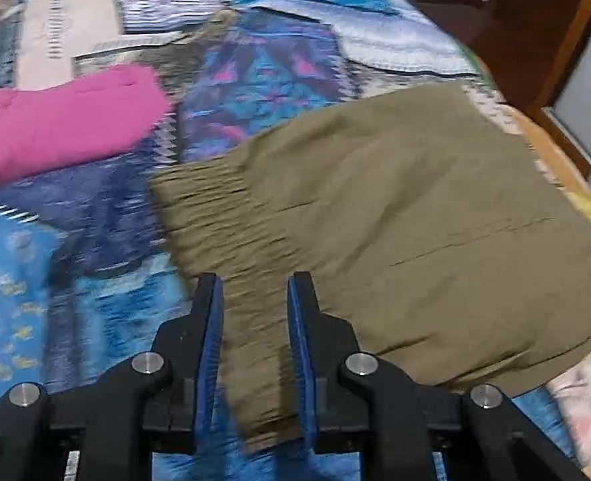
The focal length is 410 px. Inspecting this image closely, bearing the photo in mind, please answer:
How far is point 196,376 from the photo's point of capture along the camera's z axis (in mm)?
78

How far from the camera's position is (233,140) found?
34.3cm

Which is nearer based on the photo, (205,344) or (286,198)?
(205,344)

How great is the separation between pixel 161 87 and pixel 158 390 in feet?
1.38

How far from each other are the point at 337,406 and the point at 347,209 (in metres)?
0.16

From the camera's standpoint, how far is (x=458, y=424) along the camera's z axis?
7.0cm

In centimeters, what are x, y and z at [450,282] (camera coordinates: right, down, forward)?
(8.0, 2.3, 20.1)

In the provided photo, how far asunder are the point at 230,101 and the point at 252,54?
71 mm

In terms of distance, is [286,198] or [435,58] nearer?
[286,198]

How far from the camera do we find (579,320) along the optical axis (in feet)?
0.68

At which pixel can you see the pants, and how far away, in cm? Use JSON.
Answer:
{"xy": [396, 233], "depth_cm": 21.8}

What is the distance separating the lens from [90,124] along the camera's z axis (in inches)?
13.96

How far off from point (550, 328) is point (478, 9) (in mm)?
2503

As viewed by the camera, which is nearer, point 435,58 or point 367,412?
point 367,412

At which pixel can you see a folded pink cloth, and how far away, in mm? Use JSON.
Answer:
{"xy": [50, 130], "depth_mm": 336}

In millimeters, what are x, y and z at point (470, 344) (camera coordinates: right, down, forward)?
(85, 52, 182)

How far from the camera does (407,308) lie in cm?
18.8

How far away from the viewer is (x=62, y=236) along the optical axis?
0.28 m

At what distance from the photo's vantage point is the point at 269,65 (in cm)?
39.9
